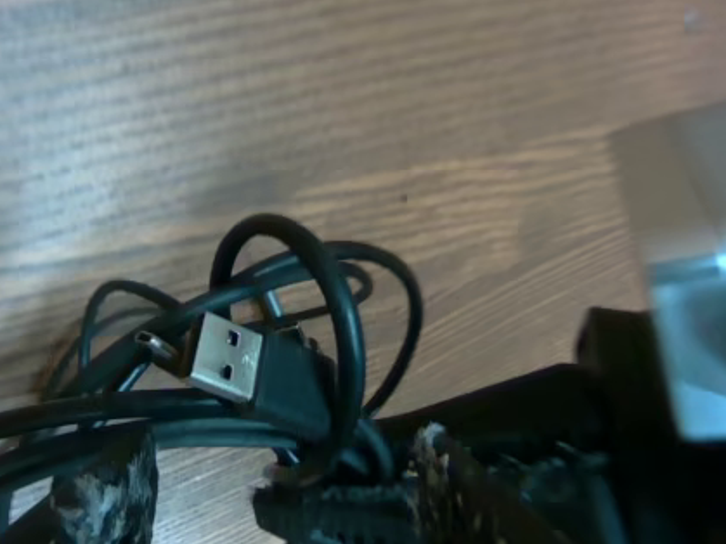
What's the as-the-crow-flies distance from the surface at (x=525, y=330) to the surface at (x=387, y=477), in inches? 10.6 inches
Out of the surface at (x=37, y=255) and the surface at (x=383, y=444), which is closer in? The surface at (x=383, y=444)
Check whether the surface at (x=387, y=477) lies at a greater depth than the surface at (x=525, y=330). No
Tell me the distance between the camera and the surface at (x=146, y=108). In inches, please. 8.8 inches
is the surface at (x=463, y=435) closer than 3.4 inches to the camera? No
